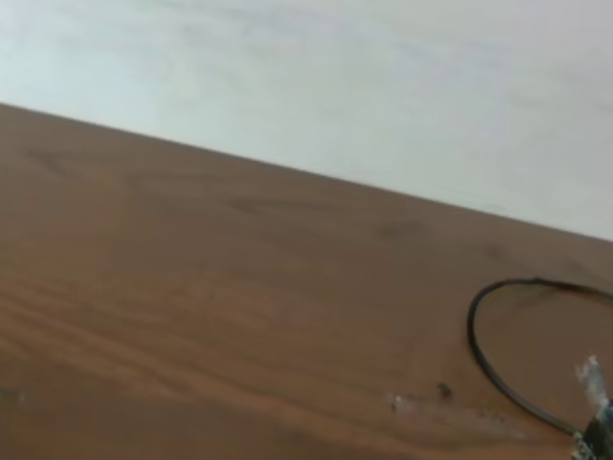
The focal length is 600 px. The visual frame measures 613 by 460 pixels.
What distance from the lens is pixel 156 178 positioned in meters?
0.563

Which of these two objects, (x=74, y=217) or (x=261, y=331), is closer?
(x=261, y=331)

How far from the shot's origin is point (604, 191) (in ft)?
1.956

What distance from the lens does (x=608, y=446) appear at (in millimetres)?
88

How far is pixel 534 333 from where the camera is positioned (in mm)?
449

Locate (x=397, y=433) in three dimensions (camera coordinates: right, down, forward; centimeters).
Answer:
(5.1, 11.4, 33.7)

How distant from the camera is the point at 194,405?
0.326 metres

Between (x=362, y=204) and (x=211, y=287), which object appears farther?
(x=362, y=204)

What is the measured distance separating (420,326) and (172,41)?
14.78 inches

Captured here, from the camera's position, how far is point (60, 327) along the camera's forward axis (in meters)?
0.360

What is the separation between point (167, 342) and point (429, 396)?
6.48 inches

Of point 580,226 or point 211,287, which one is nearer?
point 211,287

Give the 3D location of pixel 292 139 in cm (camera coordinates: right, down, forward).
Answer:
(-1.5, -9.3, 62.4)

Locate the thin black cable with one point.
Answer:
(608, 294)

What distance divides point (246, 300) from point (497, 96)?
1.047 feet

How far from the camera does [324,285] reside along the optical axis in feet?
1.491

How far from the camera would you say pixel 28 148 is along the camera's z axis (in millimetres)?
572

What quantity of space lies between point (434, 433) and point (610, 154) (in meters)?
0.368
